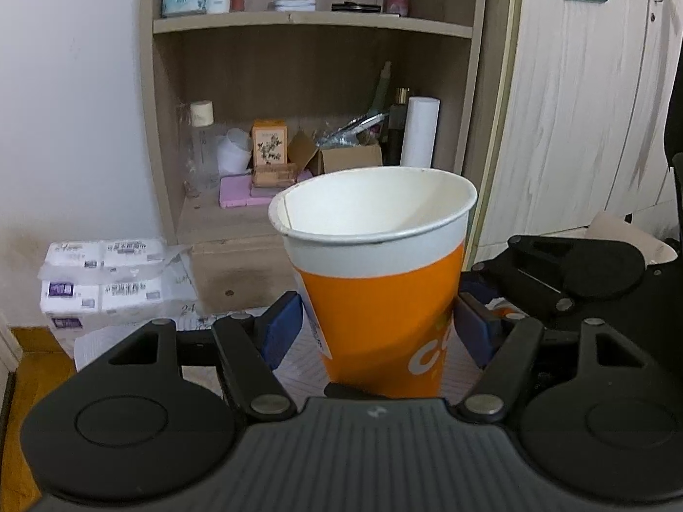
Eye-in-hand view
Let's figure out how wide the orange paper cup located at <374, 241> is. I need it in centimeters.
6.4 centimeters

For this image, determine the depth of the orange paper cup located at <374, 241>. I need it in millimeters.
113 millimeters

